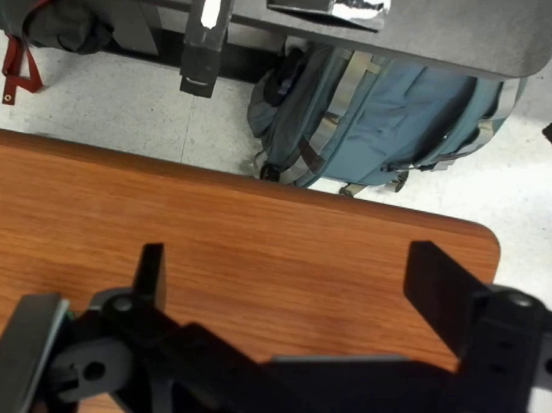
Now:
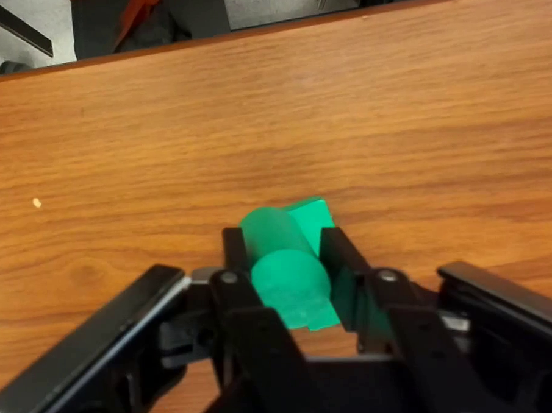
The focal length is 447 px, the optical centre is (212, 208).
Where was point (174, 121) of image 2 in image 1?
out of view
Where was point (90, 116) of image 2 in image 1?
out of view
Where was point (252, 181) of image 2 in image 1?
[21, 282]
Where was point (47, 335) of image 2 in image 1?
out of view
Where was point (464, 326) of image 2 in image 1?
on the gripper
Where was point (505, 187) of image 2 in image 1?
hidden
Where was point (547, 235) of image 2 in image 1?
hidden
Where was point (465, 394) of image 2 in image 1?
on the gripper
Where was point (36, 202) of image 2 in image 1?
out of view
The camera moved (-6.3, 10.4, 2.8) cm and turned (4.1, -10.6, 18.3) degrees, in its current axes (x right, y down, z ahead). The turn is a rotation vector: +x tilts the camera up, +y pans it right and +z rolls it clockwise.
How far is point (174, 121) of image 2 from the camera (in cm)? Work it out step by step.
Match in image 1: out of view, so can't triangulate
Estimated depth: about 24.8 cm
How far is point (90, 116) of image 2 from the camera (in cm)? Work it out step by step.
Match in image 1: out of view, so can't triangulate
Estimated depth: about 25.3 cm
